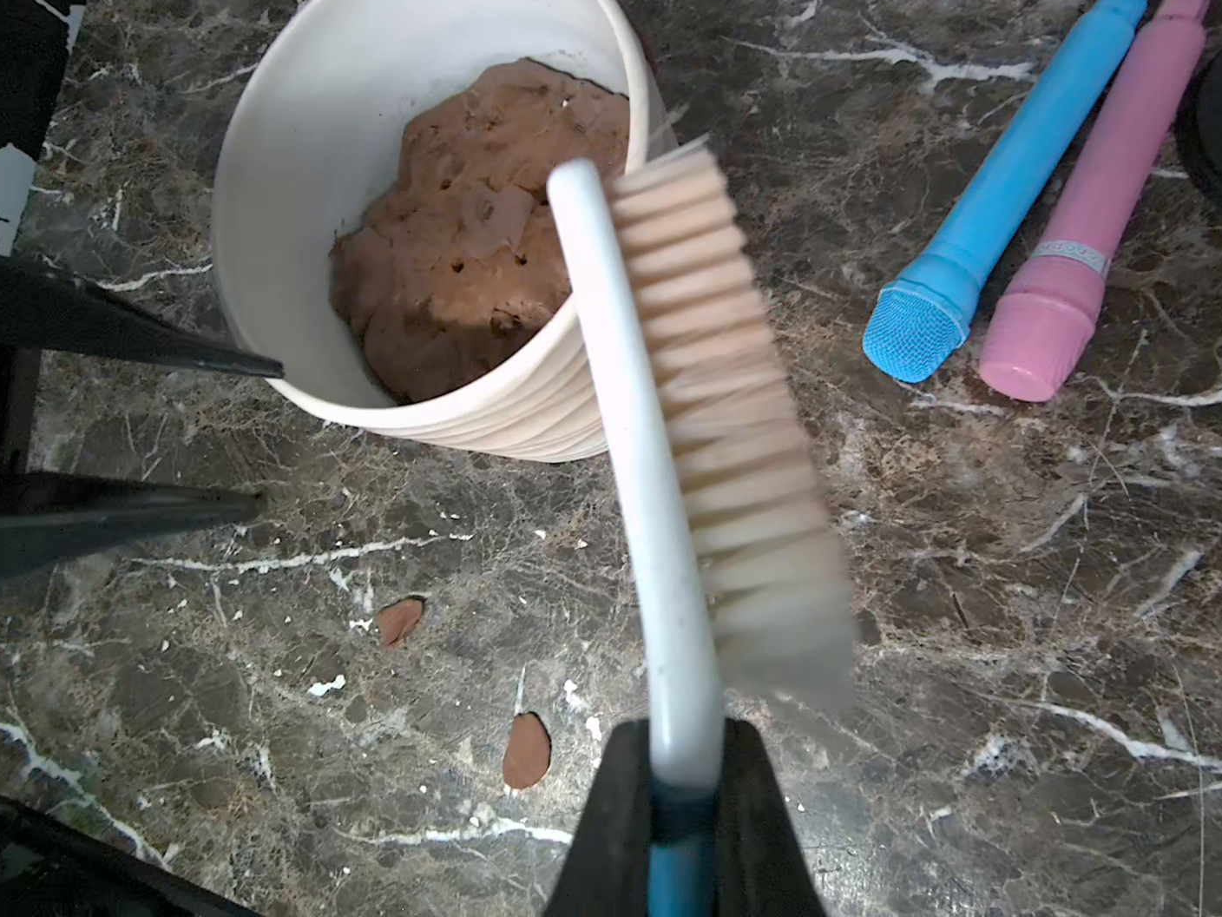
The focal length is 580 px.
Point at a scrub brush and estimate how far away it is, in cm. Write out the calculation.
Pixel: (739, 571)
Opposite edges: (626, 538), (825, 510)
Size in the image = sqrt((825 - 626)**2 + (538 - 510)**2) = 201 px
Physical size ~ 3.0 cm
Depth = focal length * physical size / size in the image = 580 * 3.0 / 201 = 8.7 cm
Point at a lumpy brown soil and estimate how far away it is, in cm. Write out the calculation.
Pixel: (450, 278)
Opposite edges: (381, 382), (570, 76)
Size in the image = sqrt((570 - 381)**2 + (382 - 76)**2) = 360 px
Physical size ~ 17.6 cm
Depth = focal length * physical size / size in the image = 580 * 17.6 / 360 = 28.4 cm
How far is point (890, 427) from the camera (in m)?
0.335
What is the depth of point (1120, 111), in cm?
30.4
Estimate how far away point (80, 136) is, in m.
0.567
